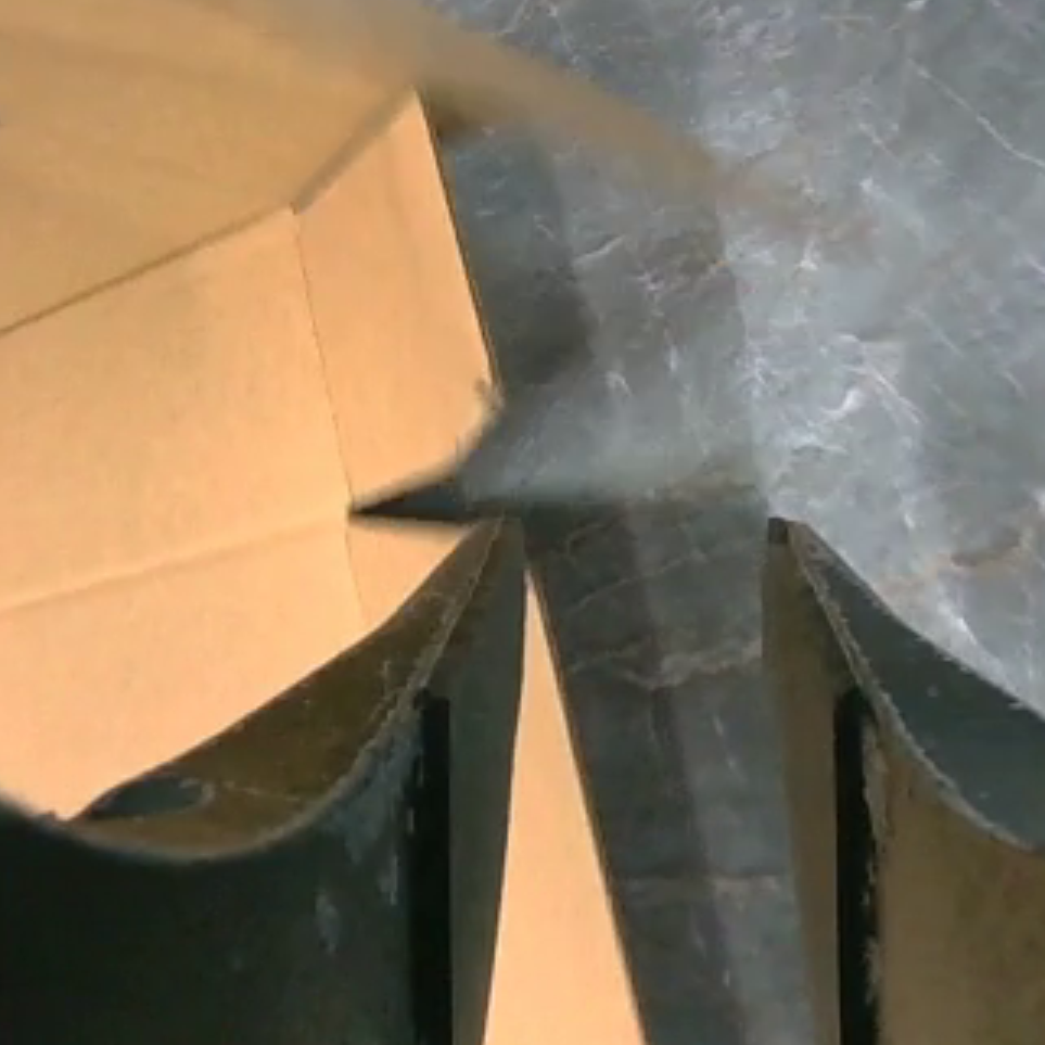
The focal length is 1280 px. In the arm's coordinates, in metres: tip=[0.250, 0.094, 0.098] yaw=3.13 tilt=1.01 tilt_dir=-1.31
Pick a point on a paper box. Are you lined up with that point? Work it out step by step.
Paper box: at (47, 291)
Where the gripper would land if lowered vertically: (830, 531)
Error right in the picture ~ -0.151 m
Error up in the picture ~ 0.048 m
Picture right, in the arm's axes = (cos(yaw), sin(yaw)) = (cos(3.13), sin(3.13)) = (-1.000, 0.012)
Picture up, in the arm's axes = (-sin(yaw), cos(yaw)) = (-0.012, -1.000)
Move = error right * picture right + error up * picture up = -0.151 * (-1.000, 0.012) + 0.048 * (-0.012, -1.000) = (0.150, -0.050) m
Goal = tip + move = (0.250, 0.094) + (0.150, -0.050) = (0.400, 0.044) m
Distance to move = sqrt(0.150**2 + (-0.050)**2) = 0.158 m
Lined up (within 0.02 m)? 0.158 >= 0.02, so no
